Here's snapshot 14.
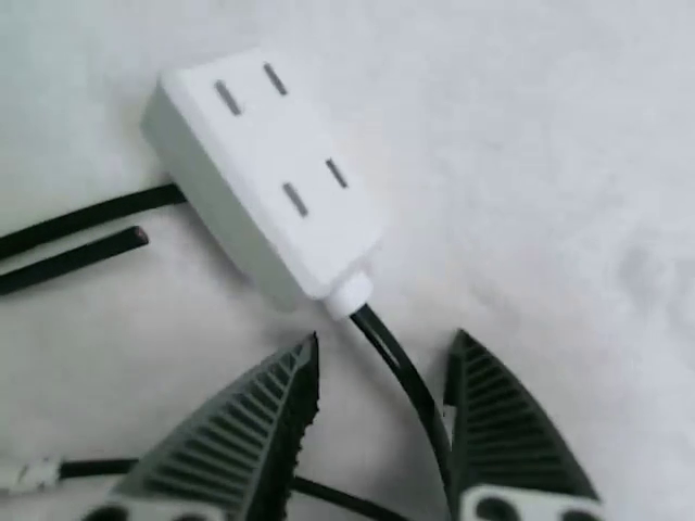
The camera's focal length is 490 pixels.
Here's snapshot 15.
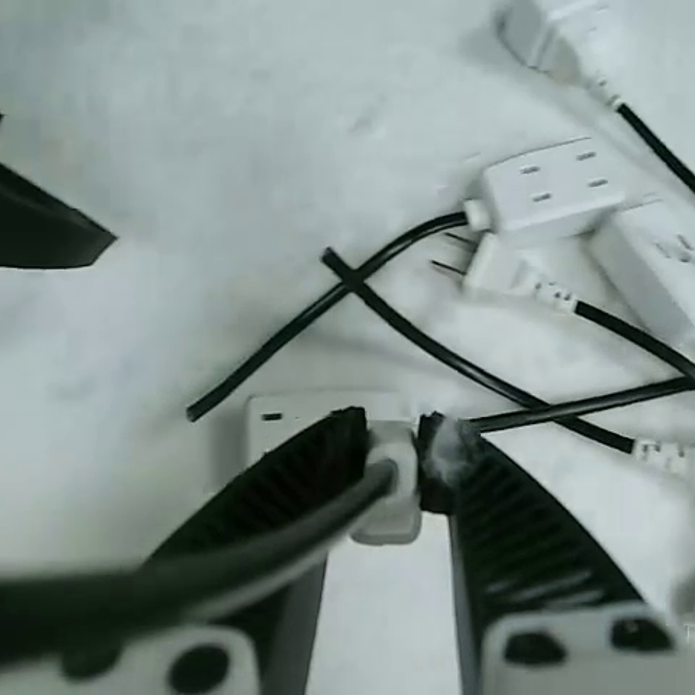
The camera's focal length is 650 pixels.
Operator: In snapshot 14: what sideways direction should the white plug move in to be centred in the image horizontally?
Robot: right
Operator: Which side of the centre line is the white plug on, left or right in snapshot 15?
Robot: right
